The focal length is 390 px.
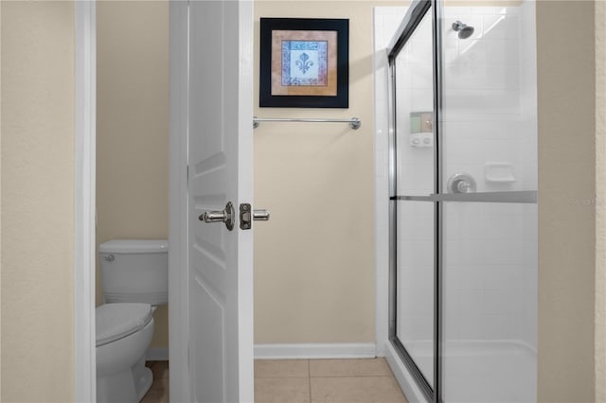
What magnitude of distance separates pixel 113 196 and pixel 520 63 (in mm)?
1975

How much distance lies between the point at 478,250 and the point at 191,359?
1.10 m

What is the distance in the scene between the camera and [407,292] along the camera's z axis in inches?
76.5

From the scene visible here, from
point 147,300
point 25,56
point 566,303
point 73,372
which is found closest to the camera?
point 566,303

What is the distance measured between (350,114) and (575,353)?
5.69 ft

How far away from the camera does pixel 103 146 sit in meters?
2.11

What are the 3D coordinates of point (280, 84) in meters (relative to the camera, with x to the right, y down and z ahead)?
(-0.12, -0.64, 2.13)

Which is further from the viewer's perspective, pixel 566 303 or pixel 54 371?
pixel 54 371

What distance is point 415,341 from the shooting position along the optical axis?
181 cm

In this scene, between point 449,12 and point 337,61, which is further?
point 337,61

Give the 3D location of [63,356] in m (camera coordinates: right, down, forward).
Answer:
(-0.51, 0.33, 0.82)

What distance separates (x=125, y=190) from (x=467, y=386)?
73.3 inches

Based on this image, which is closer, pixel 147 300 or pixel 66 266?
pixel 66 266

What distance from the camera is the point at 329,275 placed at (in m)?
2.16

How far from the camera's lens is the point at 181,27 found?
1.48 meters

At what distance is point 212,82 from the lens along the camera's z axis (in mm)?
1029

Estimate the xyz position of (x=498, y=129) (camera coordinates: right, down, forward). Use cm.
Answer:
(63, -23, 126)

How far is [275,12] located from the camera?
84.0 inches

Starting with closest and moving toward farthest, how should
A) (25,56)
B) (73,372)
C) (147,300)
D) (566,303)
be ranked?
(566,303) → (25,56) → (73,372) → (147,300)

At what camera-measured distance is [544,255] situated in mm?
618

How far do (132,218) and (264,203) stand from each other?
0.73 m

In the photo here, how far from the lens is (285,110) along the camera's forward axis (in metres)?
2.14

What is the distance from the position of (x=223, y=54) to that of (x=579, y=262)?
31.4 inches
